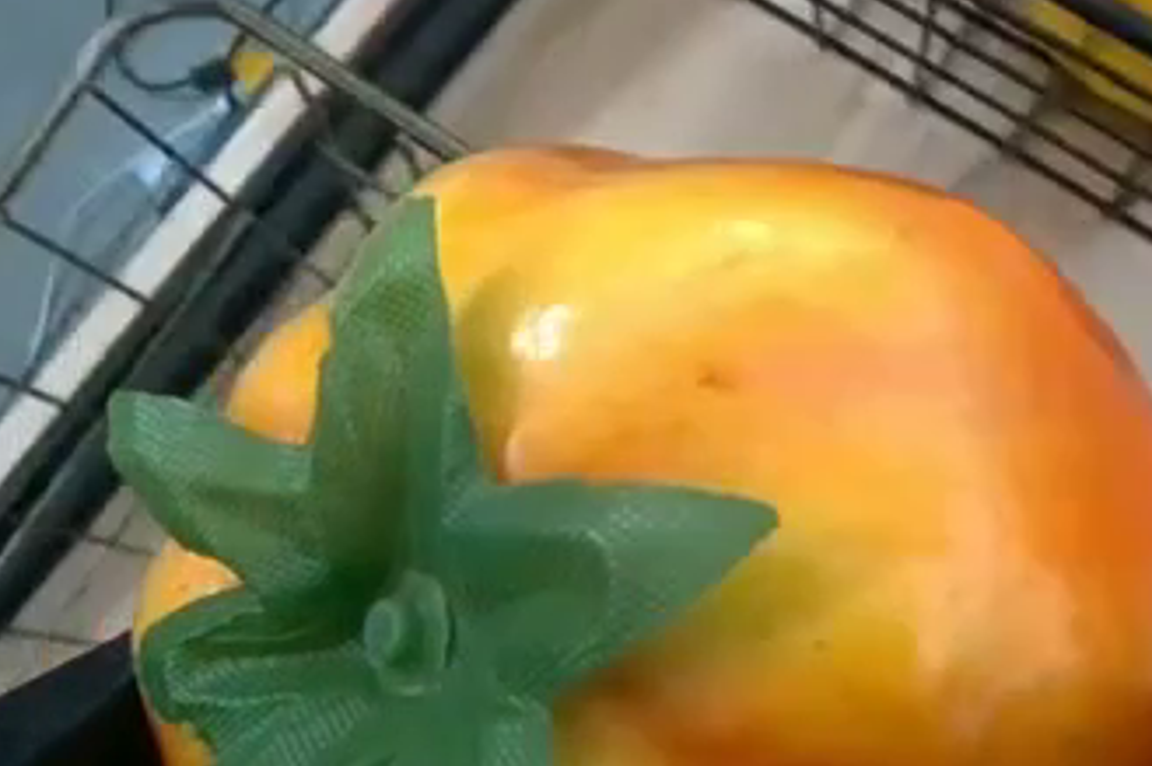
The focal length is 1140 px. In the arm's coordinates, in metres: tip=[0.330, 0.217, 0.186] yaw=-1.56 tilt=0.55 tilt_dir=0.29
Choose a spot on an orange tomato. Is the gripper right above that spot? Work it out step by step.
Orange tomato: pixel (719, 606)
Where the gripper would land: (612, 667)
Gap right in the image ≈ 0.010 m
Gap up in the image ≈ 0.003 m
Image right, in the arm's axes = (cos(yaw), sin(yaw)) = (cos(-1.56), sin(-1.56)) = (0.011, -1.000)
Image up, in the arm's axes = (-sin(yaw), cos(yaw)) = (1.000, 0.011)
Move = gap right * image right + gap up * image up = 0.010 * (0.011, -1.000) + 0.003 * (1.000, 0.011) = (0.003, -0.010) m
Target = tip + move = (0.330, 0.217) + (0.003, -0.010) = (0.333, 0.207) m
Length of the move = sqrt(0.003^2 + (-0.010)^2) = 0.010 m
Lined up (within 0.02 m)? 0.010 < 0.02, so yes
